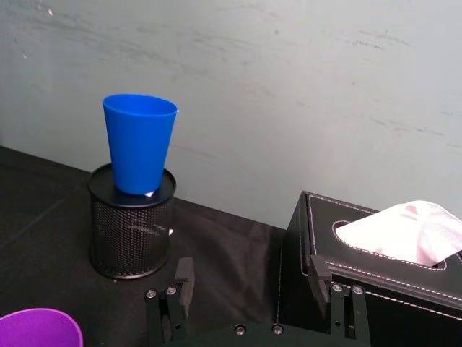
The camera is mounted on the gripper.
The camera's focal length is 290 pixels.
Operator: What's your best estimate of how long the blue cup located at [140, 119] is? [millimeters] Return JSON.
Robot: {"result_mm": 95}
